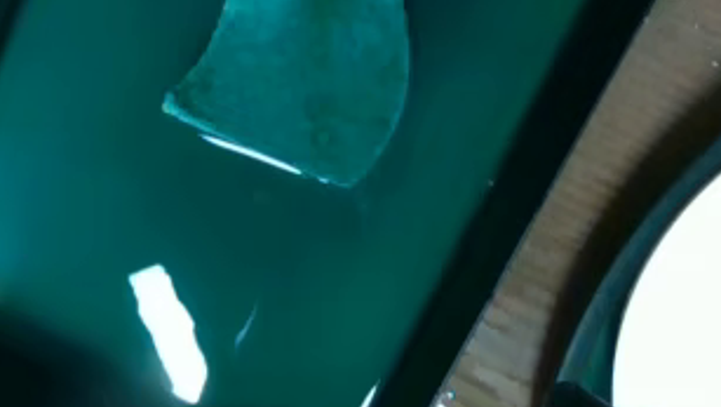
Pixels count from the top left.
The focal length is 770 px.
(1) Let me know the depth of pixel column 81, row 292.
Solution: Approx. 27.2 centimeters.
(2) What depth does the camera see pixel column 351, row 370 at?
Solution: Approx. 28.4 centimeters.
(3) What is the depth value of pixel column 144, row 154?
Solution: Approx. 26.3 centimeters.
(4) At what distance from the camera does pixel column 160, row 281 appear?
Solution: Approx. 27.3 centimeters.
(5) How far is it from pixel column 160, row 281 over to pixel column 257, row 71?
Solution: Approx. 8.9 centimeters.
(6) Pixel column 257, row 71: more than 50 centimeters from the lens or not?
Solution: No.
